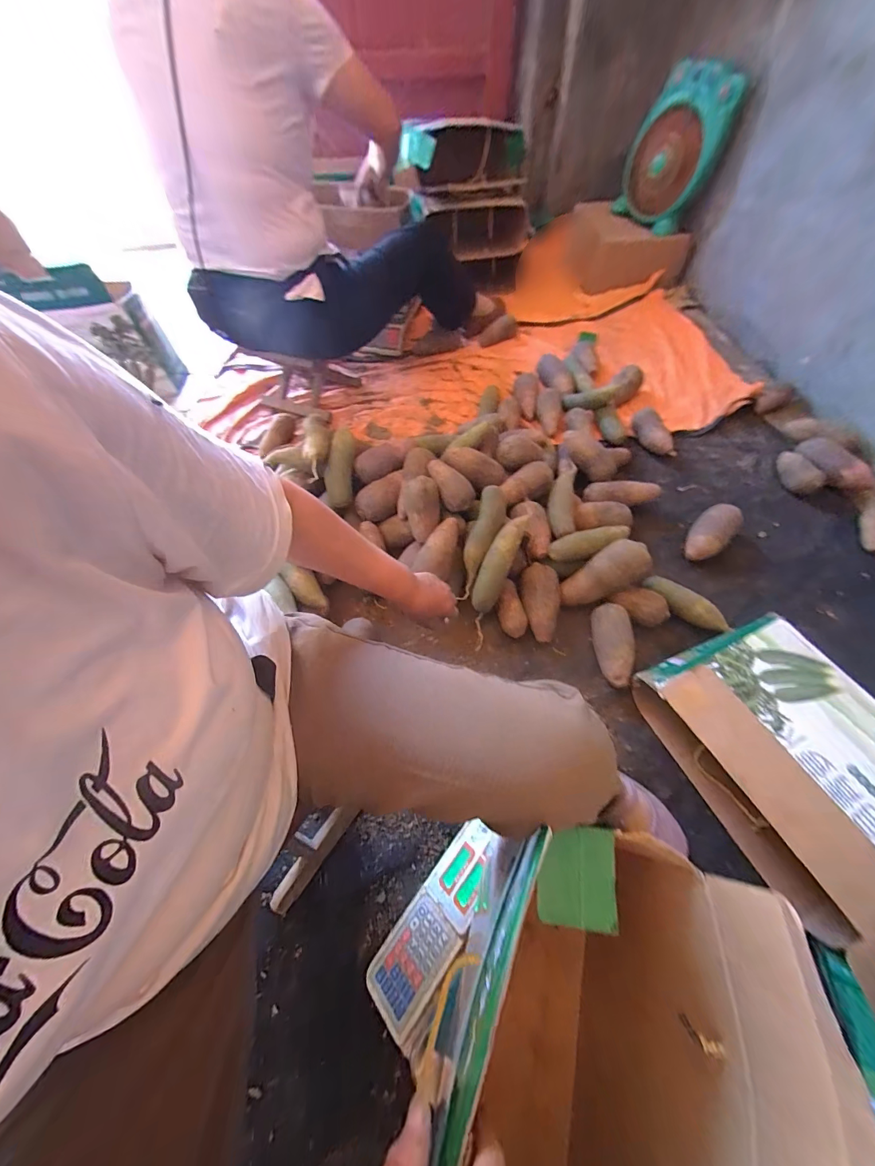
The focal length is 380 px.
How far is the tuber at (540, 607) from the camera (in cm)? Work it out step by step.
Endpoints: (536, 561), (542, 643)
True size ≈ 16.8 cm
Size in pixels = √((542 - 536)² + (643 - 561)²) = 82 px
Depth = focal length × true size / size in pixels = 380 × 16.8 / 82 = 77.9 cm
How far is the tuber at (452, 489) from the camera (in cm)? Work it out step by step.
Endpoints: (439, 459), (463, 513)
True size ≈ 12.9 cm
Size in pixels = √((463 - 439)² + (513 - 459)²) = 59 px
Depth = focal length × true size / size in pixels = 380 × 12.9 / 59 = 83.1 cm
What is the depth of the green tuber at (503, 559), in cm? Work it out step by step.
Endpoints: (523, 515), (480, 616)
True size ≈ 22.7 cm
Size in pixels = √((523 - 480)² + (616 - 515)²) = 110 px
Depth = focal length × true size / size in pixels = 380 × 22.7 / 110 = 78.4 cm
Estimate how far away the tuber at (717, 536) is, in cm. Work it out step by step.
Endpoints: (736, 506), (688, 561)
True size ≈ 16.7 cm
Size in pixels = √((736 - 688)² + (561 - 506)²) = 73 px
Depth = focal length × true size / size in pixels = 380 × 16.7 / 73 = 86.9 cm
